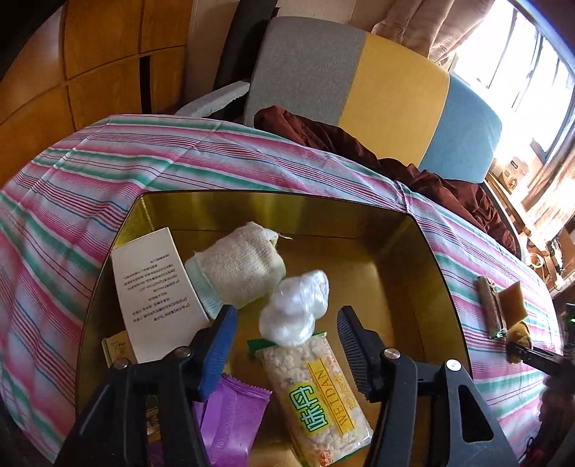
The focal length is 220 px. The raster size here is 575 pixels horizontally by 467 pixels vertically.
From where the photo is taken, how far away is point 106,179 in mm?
235

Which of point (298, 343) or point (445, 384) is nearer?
point (445, 384)

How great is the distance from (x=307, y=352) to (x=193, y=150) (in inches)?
12.49

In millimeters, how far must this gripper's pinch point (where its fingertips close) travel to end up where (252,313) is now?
51

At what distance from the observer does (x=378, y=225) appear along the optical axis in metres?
0.218

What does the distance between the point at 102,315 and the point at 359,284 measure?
0.222 metres

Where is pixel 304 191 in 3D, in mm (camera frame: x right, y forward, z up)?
(23, 271, 75)

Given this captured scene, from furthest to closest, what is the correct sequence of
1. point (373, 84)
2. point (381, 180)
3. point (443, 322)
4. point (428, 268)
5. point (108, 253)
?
point (373, 84) → point (381, 180) → point (428, 268) → point (443, 322) → point (108, 253)

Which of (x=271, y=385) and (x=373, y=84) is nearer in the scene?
(x=271, y=385)

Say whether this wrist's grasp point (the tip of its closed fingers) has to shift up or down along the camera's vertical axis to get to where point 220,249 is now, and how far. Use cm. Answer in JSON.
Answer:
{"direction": "up", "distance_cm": 3.6}

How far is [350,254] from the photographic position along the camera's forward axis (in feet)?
0.741

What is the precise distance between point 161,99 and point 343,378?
4.000ft

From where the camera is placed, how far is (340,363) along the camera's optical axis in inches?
6.25

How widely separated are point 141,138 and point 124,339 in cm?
37.0

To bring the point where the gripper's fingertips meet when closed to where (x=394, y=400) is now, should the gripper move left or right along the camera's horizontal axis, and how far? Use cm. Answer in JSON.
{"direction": "right", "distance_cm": 3.2}

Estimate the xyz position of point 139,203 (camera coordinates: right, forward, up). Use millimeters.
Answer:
(-129, 159, 42)

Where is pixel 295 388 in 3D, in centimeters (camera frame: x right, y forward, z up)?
(0.6, 12.0, -8.6)

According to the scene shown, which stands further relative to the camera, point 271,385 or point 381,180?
point 381,180

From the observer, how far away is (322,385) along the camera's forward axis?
0.404 ft

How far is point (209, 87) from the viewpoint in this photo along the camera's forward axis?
3.001 ft

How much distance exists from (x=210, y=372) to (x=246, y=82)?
946 mm

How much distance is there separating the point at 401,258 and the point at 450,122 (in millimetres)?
840

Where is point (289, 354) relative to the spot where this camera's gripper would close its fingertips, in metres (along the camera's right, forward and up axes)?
(0.003, 0.005, -0.034)

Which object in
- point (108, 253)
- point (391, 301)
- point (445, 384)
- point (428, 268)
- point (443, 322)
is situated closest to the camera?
point (445, 384)

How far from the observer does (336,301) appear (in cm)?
19.1

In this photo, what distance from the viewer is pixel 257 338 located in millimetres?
160

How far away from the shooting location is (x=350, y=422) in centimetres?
10.8
